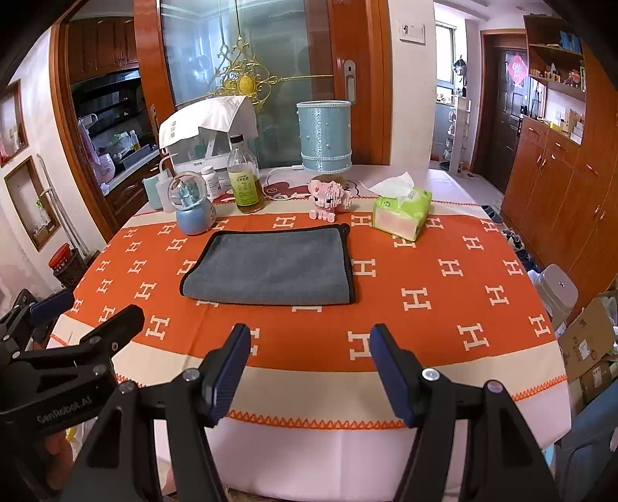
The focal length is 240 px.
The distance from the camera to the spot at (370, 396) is 25.2 centimetres.
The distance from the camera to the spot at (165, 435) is 21.3 centimetres.
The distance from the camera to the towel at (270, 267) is 41.5 centimetres.
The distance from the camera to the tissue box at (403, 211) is 42.7 centimetres.
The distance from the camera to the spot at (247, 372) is 28.7 centimetres.
